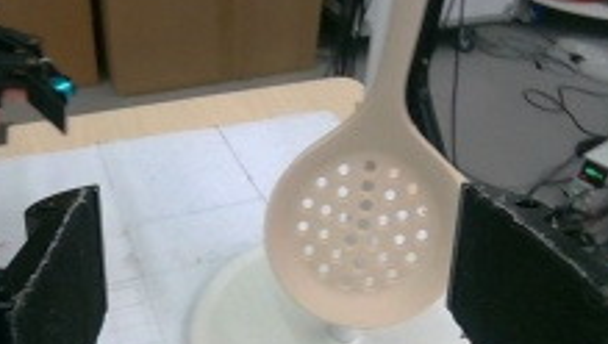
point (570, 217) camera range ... 1599 millimeters
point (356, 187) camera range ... 315 millimeters
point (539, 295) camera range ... 88 millimeters
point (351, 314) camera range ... 319 millimeters
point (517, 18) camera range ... 2731 millimeters
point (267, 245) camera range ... 306 millimeters
